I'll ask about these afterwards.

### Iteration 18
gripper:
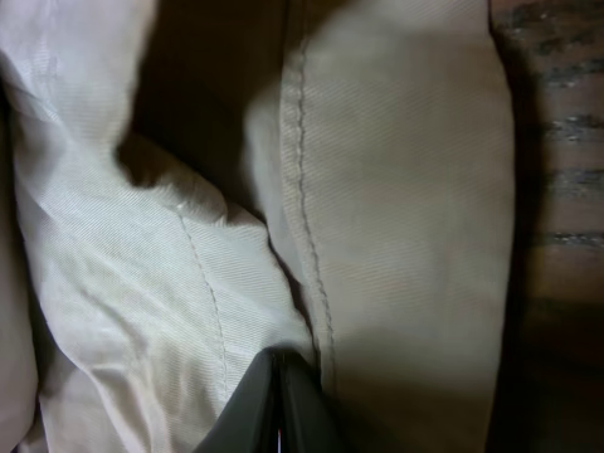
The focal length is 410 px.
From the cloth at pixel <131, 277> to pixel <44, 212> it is 35 millimeters.

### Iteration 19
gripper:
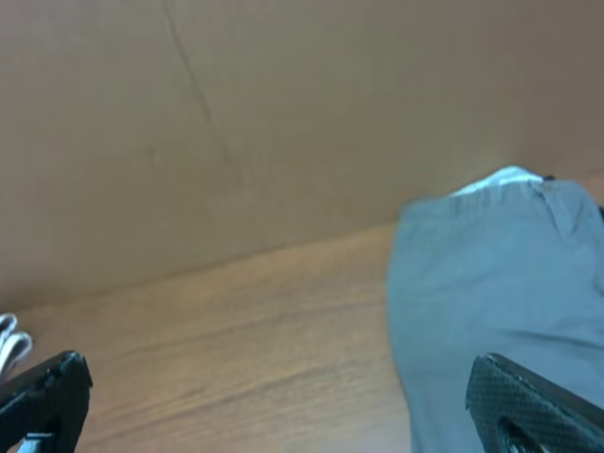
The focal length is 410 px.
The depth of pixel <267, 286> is 649 millimeters.
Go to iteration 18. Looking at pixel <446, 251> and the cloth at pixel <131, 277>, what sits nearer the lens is pixel <446, 251>.
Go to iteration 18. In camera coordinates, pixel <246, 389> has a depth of 72 millimeters.
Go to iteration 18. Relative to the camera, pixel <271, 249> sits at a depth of 95 millimeters.
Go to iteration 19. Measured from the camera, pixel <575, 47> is 553 millimeters away.
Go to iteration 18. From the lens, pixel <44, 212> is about 121 millimeters away.
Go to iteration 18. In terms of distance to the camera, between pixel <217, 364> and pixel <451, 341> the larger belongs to pixel <217, 364>.
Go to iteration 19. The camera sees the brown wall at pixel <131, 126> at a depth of 563 millimeters.
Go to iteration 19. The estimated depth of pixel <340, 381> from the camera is 479 millimeters.
